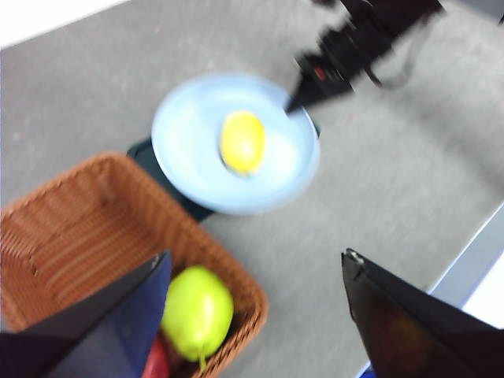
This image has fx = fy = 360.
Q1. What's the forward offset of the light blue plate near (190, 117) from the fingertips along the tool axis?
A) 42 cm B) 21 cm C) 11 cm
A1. A)

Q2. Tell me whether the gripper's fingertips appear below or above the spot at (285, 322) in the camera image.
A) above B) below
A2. A)

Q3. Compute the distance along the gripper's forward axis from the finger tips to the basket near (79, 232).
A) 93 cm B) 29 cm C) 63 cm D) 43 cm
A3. B)

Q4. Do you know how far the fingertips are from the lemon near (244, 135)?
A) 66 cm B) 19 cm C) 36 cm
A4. C)

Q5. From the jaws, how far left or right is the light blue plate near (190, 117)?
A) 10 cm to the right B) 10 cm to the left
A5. B)

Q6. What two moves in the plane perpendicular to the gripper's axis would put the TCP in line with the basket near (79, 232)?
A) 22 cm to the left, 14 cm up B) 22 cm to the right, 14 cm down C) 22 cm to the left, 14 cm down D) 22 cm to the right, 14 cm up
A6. C)

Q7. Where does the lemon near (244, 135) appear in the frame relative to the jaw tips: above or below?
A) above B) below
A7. A)

